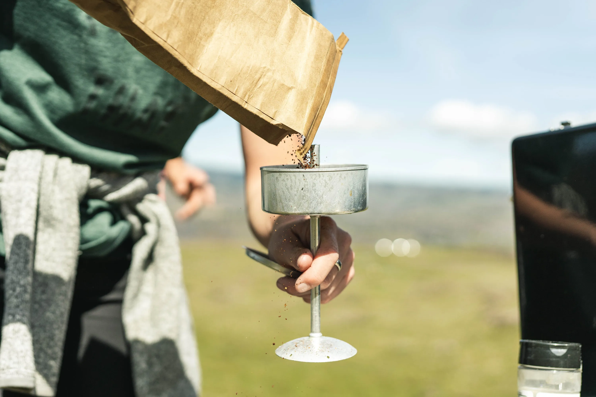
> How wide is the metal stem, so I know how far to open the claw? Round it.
1 centimeter
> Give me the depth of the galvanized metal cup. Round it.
61 centimeters
